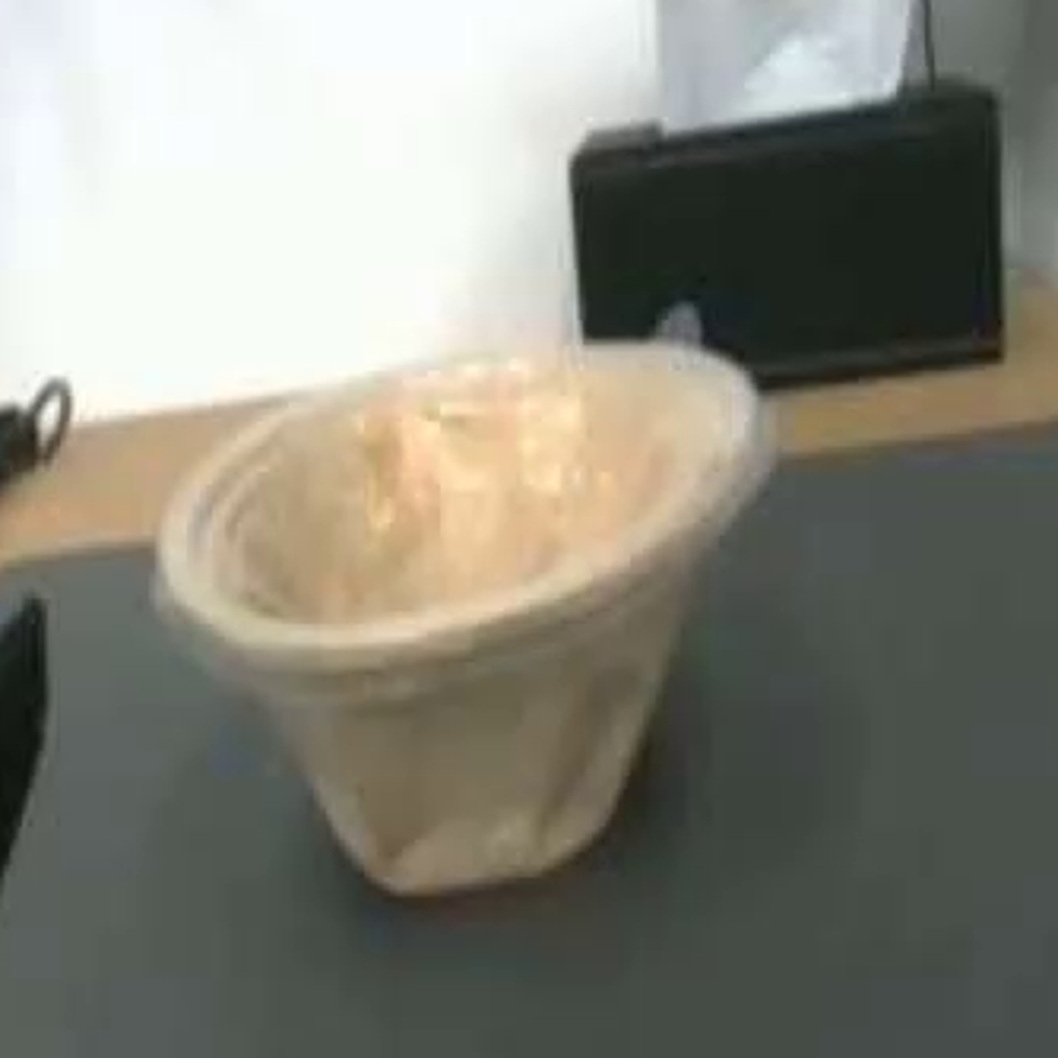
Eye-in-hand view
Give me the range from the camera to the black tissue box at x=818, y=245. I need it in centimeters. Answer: About 71.2 centimeters.
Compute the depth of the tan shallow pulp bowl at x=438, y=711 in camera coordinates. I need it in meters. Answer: About 0.321 meters.
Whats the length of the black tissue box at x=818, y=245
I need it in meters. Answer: About 0.193 meters.
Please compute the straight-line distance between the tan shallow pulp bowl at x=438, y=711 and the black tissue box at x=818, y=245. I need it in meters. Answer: About 0.451 meters.
